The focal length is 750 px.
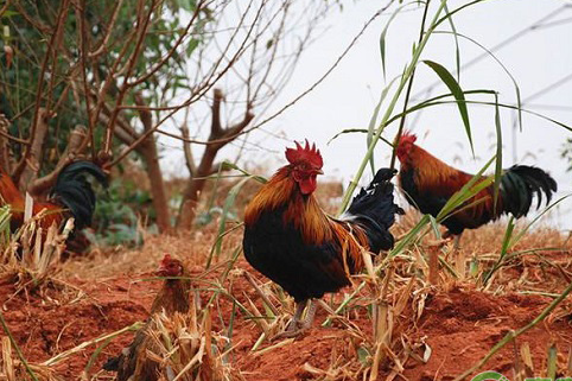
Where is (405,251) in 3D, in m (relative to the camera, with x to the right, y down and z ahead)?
(0.62, 0.31, 3.91)

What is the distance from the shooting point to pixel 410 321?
284 centimetres

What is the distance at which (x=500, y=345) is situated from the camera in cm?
193

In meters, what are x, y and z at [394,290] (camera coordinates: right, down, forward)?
(0.42, 0.39, 2.94)

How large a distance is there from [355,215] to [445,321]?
104 cm

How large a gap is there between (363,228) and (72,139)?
3.72 metres

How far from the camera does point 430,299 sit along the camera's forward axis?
2.96 metres

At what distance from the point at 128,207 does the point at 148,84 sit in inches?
92.1

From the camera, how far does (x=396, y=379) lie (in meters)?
2.33

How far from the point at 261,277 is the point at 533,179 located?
283 cm

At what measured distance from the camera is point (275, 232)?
3.12m

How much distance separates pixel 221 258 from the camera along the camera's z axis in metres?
5.06

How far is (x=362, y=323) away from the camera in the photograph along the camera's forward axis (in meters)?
3.12

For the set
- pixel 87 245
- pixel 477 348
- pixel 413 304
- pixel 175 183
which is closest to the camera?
pixel 477 348

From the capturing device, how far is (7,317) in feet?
11.9

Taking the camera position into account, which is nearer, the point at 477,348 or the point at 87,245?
the point at 477,348

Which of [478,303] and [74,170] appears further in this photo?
[74,170]

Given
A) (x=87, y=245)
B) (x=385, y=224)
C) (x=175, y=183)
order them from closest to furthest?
(x=385, y=224), (x=87, y=245), (x=175, y=183)

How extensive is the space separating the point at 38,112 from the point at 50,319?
188cm

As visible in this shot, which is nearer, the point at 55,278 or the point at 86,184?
the point at 55,278

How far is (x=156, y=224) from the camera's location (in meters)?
8.66

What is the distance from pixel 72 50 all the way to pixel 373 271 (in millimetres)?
6029

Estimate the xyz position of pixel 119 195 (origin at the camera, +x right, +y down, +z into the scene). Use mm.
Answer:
(-2332, 67, 10413)
